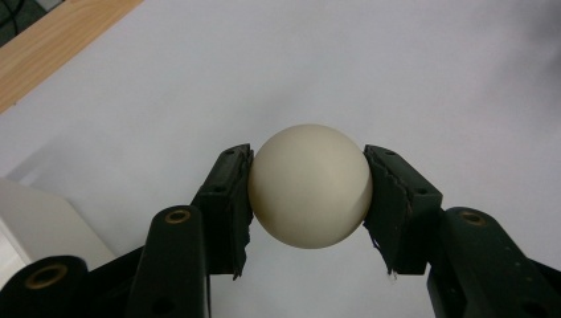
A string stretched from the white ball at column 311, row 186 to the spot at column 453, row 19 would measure 32.5 cm.
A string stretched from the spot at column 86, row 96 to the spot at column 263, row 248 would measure 22.6 cm.
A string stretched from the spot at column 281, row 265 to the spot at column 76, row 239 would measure 14.8 cm.
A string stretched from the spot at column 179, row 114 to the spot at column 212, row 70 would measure 5.5 cm.
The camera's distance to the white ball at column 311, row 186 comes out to 7.1 cm.
